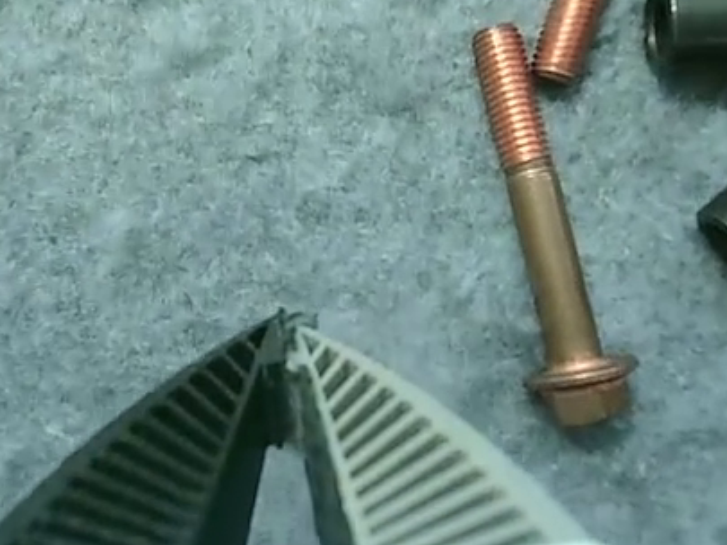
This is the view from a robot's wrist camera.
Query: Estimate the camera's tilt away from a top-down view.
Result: about 3 degrees
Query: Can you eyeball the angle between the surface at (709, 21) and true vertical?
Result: about 81 degrees
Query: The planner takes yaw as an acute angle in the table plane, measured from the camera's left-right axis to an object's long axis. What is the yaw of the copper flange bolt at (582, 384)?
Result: about 74 degrees
